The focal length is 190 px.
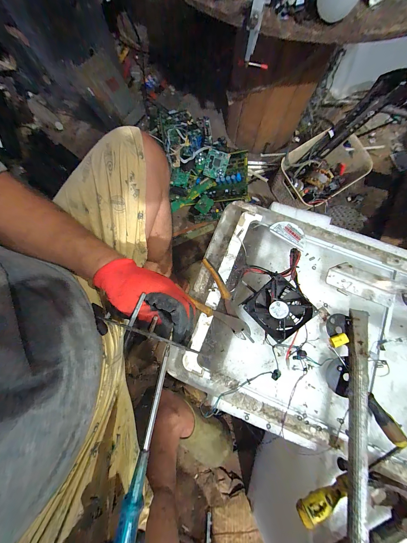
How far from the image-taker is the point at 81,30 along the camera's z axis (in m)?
0.721

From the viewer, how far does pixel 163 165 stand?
1.203 feet

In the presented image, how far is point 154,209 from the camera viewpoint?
379 mm

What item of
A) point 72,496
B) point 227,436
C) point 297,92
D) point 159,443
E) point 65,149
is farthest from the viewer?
point 65,149

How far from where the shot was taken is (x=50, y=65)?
74.6 centimetres

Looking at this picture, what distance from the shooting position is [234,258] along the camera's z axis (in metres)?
0.420

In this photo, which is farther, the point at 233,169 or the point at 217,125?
the point at 217,125

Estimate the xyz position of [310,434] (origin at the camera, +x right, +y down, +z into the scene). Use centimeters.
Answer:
(18.9, 28.8, 34.2)

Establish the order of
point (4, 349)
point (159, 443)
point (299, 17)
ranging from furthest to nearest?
point (159, 443) → point (299, 17) → point (4, 349)

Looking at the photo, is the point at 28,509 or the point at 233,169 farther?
the point at 233,169

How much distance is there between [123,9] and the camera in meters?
0.703

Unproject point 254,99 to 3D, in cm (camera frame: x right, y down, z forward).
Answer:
(17.2, -58.0, 65.4)

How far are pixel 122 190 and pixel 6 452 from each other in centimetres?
33.8

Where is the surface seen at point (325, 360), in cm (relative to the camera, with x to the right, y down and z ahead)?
(22.9, 16.7, 36.5)

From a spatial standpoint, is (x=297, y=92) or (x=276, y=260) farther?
(x=297, y=92)

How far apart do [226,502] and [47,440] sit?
611 millimetres

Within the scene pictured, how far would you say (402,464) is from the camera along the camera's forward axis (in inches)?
12.99

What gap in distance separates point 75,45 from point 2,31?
23.5 cm

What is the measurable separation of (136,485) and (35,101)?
1.434m

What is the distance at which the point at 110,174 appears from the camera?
1.045 ft

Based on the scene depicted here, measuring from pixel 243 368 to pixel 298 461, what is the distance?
1.241ft

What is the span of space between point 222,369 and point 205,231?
0.545m

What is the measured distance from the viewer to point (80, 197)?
326mm
